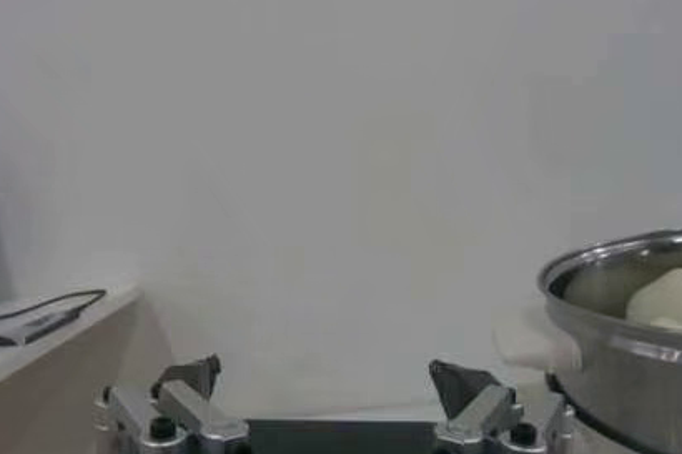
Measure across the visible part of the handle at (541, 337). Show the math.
Actual size ≈ 4.8 cm
Opposite edges: (494, 337), (569, 337)
Size in the image = 569 - 494 = 75 px
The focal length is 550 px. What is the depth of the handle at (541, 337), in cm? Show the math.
Depth = focal length · actual size / size in the image = 550 · 4.8 / 75 = 35.2 cm
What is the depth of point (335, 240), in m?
0.697
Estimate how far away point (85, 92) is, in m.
0.724
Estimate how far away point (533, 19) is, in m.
0.635
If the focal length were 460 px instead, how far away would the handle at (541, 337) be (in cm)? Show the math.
Depth = focal length · actual size / size in the image = 460 · 4.8 / 75 = 29.4 cm
